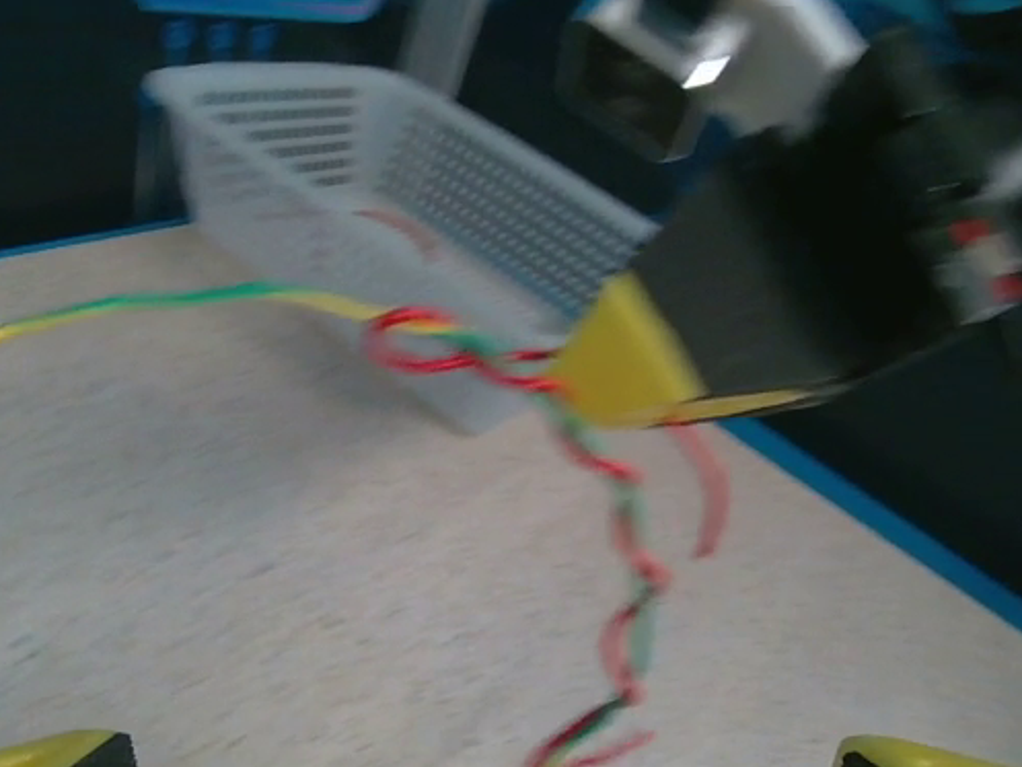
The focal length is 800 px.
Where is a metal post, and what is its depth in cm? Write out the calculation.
Position in the image: (447, 56)
Edges: (409, 22), (473, 44)
Span in the image = √((473 − 409)² + (44 − 22)²) = 68 px
Physical span ≈ 5.9 cm
Depth = focal length × physical span / span in the image = 800 × 5.9 / 68 = 69.4 cm
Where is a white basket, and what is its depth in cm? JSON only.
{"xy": [336, 175], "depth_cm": 69.2}
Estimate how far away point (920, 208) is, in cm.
16.3
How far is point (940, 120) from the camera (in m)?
0.163
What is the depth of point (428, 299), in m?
0.454
